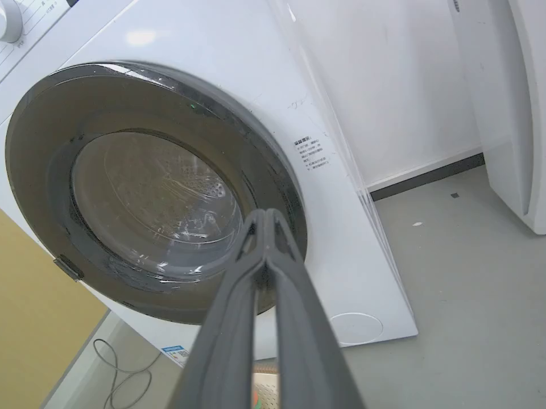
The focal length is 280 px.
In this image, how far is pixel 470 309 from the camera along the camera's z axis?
570 millimetres

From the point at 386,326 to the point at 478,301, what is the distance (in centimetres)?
20.1

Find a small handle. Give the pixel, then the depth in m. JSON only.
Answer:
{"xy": [67, 267], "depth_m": 0.505}

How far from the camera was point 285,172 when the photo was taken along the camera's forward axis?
0.335 metres

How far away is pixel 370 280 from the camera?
48.0 centimetres

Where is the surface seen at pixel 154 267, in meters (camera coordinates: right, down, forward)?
(-0.238, 0.127, 0.551)

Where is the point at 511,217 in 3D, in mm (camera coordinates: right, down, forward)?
(569, 30, 680)

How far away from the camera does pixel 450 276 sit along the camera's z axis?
0.645 meters

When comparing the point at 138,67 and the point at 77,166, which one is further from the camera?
the point at 77,166

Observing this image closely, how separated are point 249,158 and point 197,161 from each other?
0.388 feet

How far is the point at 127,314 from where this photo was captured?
634 mm

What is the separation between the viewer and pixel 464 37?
1.721ft

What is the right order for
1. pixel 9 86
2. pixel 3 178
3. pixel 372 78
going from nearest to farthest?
pixel 9 86, pixel 3 178, pixel 372 78

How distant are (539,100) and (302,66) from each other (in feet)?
1.313

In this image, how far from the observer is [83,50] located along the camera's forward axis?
1.068 ft

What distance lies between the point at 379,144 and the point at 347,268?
52.0cm

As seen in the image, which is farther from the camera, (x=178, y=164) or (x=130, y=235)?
(x=130, y=235)

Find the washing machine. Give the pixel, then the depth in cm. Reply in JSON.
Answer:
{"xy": [216, 50], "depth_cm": 30.7}

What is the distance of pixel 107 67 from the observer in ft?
0.983
